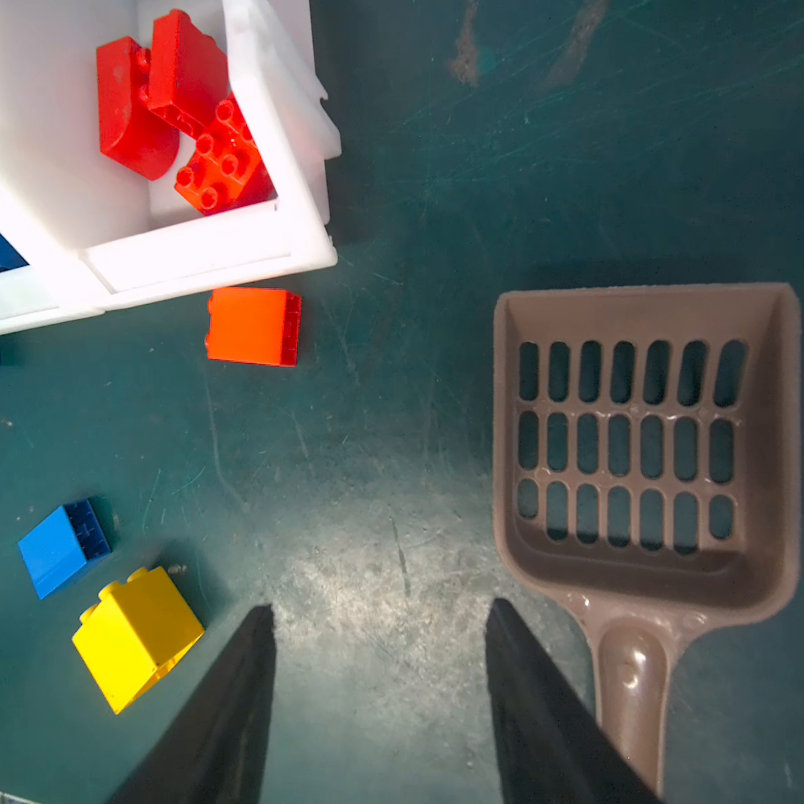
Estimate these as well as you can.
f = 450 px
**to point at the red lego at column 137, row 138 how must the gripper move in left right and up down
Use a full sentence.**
To line the gripper up with the red lego at column 137, row 138, it should move 10.5 cm left and 8.4 cm up.

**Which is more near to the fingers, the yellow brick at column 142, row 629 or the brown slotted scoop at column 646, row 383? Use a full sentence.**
Of the yellow brick at column 142, row 629 and the brown slotted scoop, the one with less distance to the fingertips is the brown slotted scoop.

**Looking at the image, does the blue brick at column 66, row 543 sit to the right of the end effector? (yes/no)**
no

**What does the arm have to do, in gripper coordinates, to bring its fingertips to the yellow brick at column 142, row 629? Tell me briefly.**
Go 9.9 cm left, 9.9 cm down and 7.1 cm forward.

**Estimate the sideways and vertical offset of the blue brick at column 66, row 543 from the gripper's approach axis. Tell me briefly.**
The gripper should go 15.3 cm left and 9.0 cm down.

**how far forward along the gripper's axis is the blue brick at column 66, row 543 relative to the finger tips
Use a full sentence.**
The forward distance from the fingertips along the gripper's axis to the blue brick at column 66, row 543 is 11.0 cm.

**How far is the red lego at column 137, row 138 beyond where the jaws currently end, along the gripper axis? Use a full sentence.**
Projected onto the approach axis, the distance from the fingertips to the red lego at column 137, row 138 comes to 17.3 cm.

